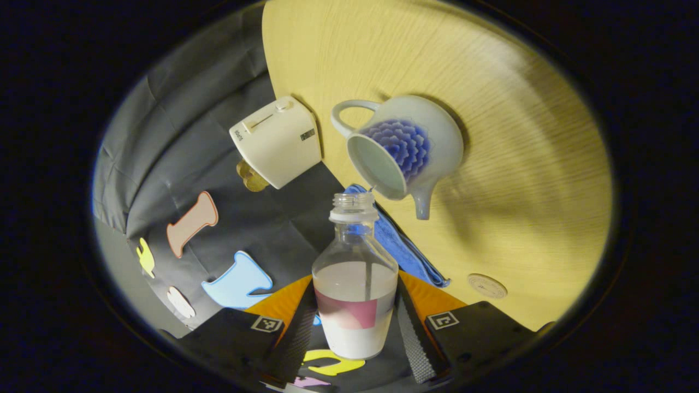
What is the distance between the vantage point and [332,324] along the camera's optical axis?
98mm

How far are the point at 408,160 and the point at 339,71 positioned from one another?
15.8 centimetres

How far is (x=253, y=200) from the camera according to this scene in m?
0.504

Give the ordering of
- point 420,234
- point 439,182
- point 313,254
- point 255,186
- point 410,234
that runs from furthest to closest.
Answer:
point 313,254, point 255,186, point 410,234, point 420,234, point 439,182

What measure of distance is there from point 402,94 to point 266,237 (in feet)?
1.744

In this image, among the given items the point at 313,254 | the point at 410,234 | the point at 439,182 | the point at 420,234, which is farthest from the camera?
the point at 313,254

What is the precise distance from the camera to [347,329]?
0.307 ft

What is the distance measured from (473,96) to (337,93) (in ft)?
0.572

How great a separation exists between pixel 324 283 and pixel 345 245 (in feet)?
0.103

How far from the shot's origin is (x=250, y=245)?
1.552ft

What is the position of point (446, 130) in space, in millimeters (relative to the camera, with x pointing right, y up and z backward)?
(62, 50, -91)

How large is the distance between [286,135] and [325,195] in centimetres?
27.1

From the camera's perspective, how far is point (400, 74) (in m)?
0.100

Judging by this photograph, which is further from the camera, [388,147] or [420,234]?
[420,234]

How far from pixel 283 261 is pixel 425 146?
52.3cm

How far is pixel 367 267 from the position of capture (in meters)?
0.098

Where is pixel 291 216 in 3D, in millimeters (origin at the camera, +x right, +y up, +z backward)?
(-177, -60, -510)

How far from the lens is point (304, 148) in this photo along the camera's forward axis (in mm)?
382

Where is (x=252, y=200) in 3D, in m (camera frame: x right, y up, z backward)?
(-0.317, -0.003, -0.503)

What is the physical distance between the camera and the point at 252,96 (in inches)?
19.99

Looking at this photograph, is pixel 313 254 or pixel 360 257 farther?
pixel 313 254

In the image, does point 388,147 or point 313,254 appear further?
point 313,254

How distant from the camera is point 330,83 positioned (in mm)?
181
